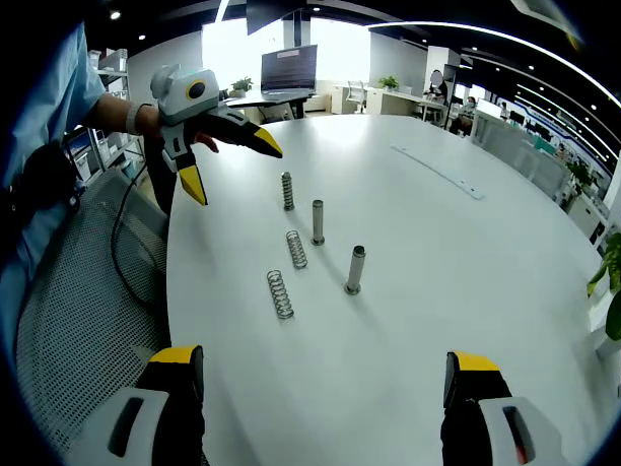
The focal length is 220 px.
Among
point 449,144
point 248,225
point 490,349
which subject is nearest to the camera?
point 490,349

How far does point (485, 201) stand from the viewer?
0.358 metres

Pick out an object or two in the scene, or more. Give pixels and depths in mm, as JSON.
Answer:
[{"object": "pins", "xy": [354, 268], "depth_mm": 191}]

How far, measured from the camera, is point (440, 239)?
271 mm

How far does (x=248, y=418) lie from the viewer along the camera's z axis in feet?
0.397

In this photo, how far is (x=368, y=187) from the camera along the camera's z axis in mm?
375

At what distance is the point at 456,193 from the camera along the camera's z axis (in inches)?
14.66

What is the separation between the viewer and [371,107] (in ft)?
10.715

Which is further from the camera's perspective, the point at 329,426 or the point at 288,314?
the point at 288,314

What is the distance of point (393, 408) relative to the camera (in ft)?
0.404

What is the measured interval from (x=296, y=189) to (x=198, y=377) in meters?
0.331

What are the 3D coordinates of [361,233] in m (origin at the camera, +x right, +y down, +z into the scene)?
(0.069, 0.000, 0.283)

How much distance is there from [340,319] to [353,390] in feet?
0.231

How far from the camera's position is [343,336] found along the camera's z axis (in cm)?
17.9

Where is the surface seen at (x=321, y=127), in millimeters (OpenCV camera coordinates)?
(35, -376, 700)

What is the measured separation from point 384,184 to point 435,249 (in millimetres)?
172

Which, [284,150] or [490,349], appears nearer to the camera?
[490,349]

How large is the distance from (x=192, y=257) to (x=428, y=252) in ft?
1.033
